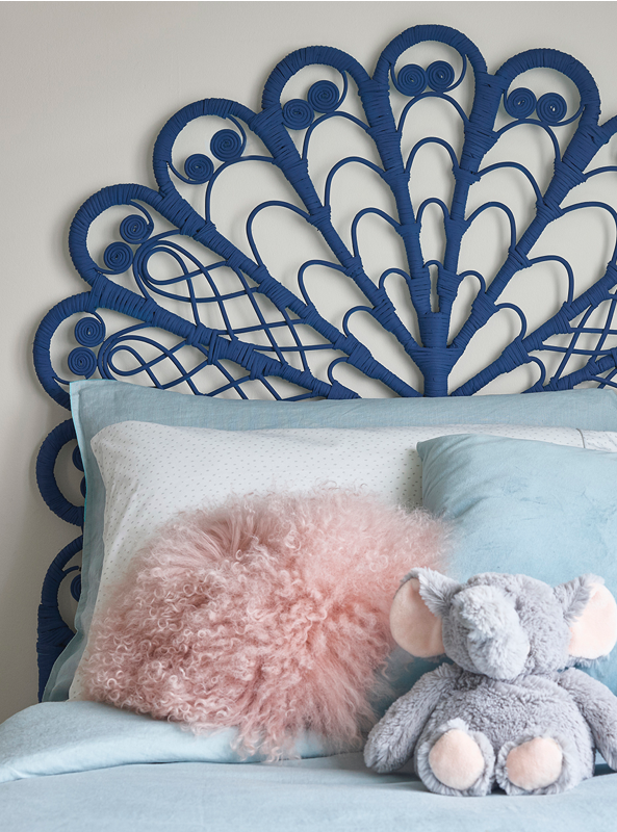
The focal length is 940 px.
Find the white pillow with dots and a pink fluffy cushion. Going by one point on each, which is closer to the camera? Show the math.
White pillow with dots: at (253, 467), depth ~ 113.1 cm
Pink fluffy cushion: at (261, 617), depth ~ 90.0 cm
Compare the depths: 90.0 < 113.1
Closer to the camera: pink fluffy cushion
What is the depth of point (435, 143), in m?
1.51
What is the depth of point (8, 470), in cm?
150.6
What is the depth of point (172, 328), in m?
1.46
